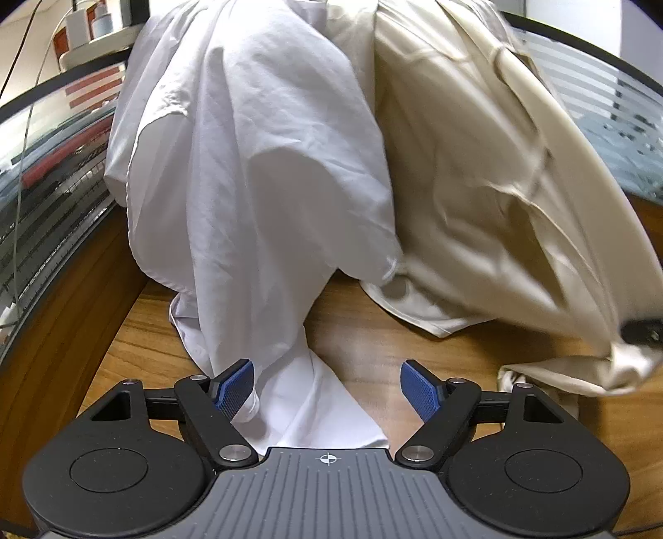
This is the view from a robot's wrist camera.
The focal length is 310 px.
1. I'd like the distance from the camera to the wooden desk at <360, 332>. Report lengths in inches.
About 13.4 inches
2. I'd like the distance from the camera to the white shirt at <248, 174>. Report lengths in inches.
About 7.5 inches
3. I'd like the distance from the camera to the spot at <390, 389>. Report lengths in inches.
About 11.5 inches
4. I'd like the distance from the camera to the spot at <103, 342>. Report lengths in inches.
About 13.2 inches
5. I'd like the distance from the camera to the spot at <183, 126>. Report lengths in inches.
About 7.0 inches
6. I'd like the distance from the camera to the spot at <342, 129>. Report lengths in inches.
About 7.4 inches
